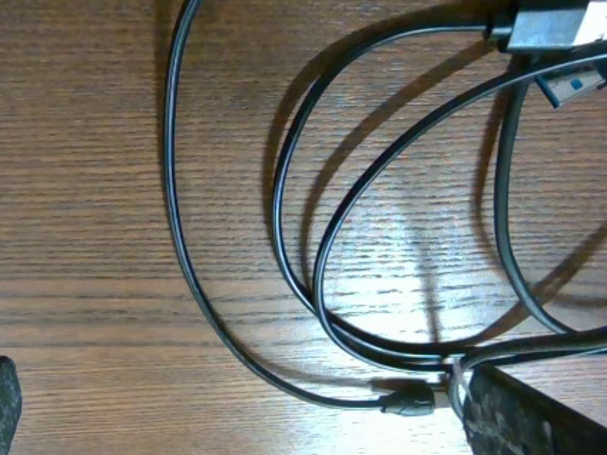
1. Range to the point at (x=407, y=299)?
Around 0.173 m.
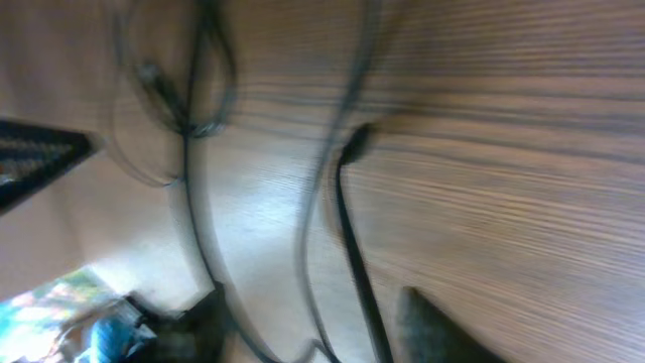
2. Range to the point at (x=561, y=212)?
Around 0.129 m.
